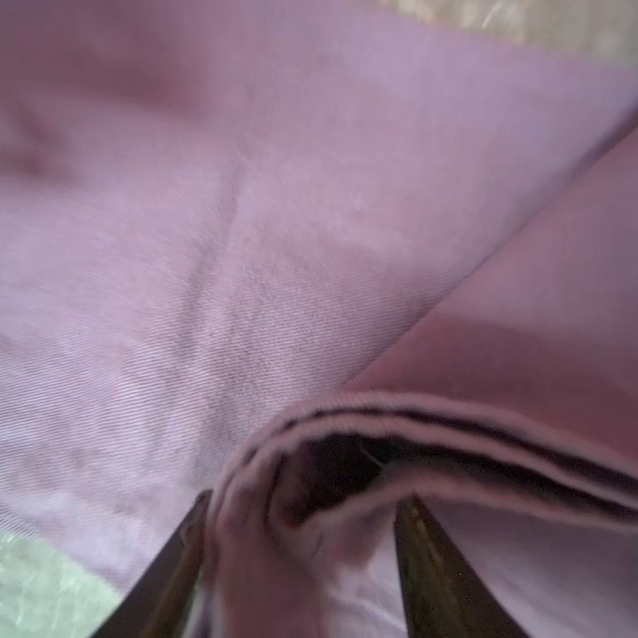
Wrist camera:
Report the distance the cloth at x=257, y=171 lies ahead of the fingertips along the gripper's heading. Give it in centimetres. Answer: 9.8 cm
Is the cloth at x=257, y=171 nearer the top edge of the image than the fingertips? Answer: yes
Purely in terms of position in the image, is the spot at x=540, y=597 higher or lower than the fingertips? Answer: lower
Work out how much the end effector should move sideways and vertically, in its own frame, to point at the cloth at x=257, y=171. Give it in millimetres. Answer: left: 20 mm / up: 70 mm
